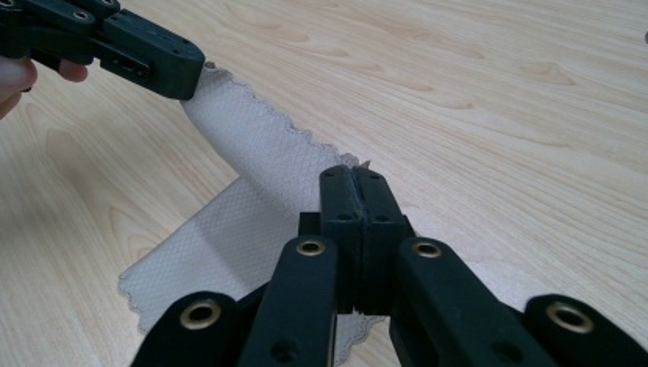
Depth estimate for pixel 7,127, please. 30.0 centimeters.
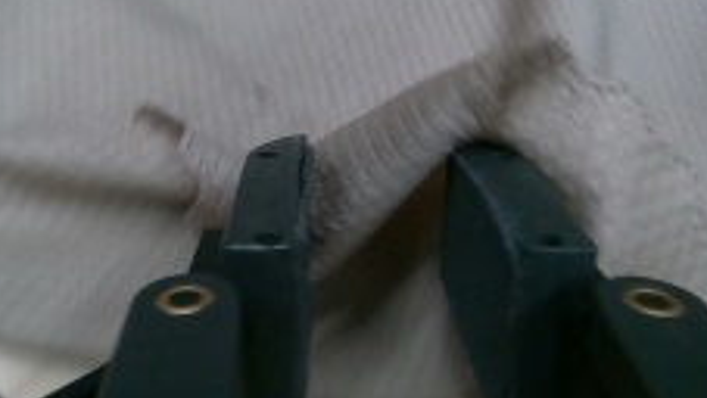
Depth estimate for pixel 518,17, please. 15.7 centimeters.
